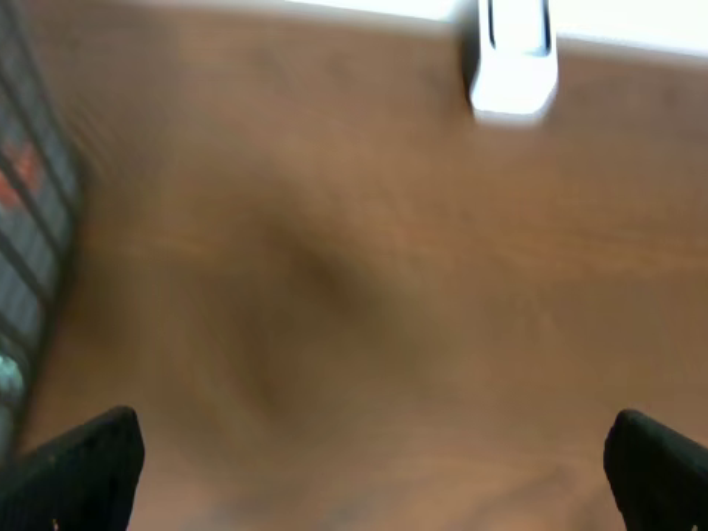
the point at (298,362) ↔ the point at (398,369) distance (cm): 8.2
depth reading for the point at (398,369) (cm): 39.5
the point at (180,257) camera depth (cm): 41.3
